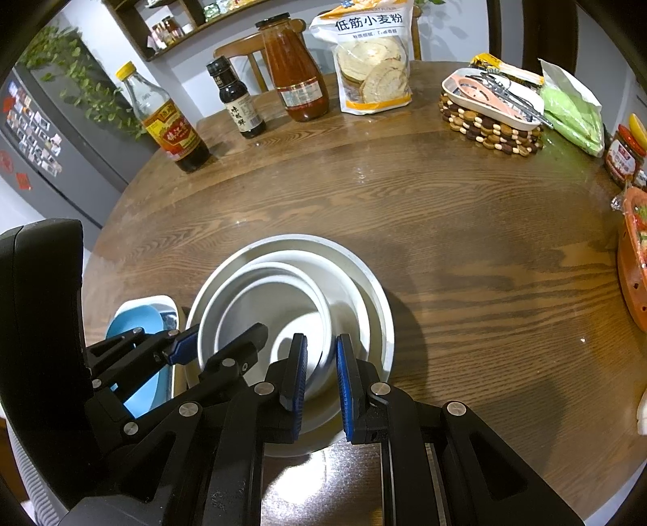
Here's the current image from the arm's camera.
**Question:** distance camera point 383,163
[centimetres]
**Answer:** 25.8

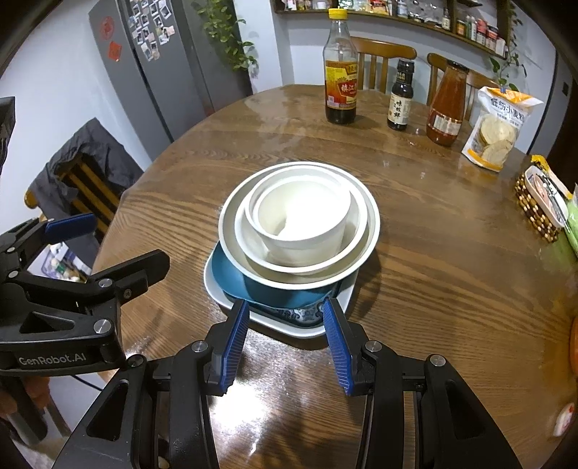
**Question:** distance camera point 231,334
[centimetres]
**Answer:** 8.8

